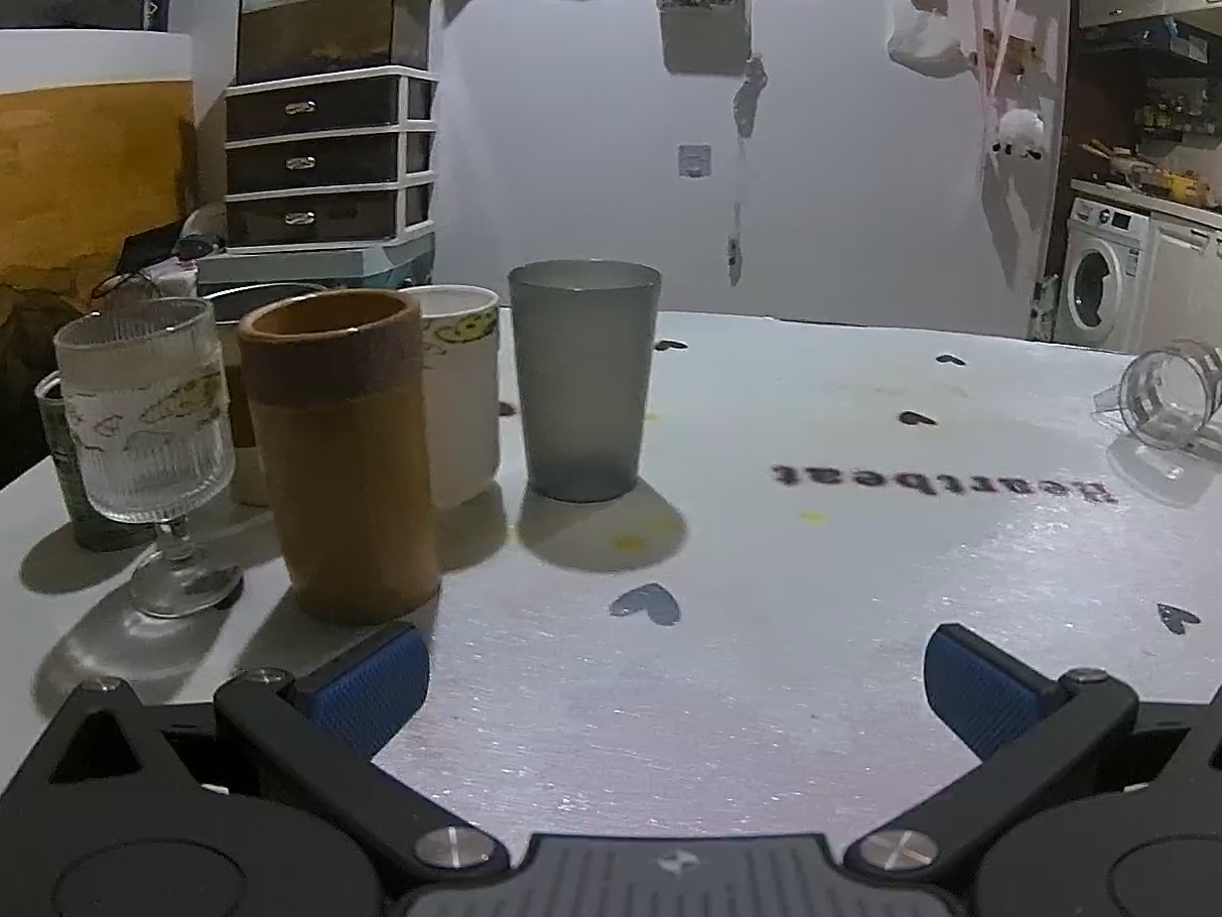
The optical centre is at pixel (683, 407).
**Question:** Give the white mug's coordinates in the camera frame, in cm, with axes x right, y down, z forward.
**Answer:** (-9.8, -2.3, 33.5)

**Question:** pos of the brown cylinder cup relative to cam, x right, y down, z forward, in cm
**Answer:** (-11.4, 0.0, 24.2)

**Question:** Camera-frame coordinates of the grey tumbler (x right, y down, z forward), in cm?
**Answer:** (-4.3, -3.5, 34.8)

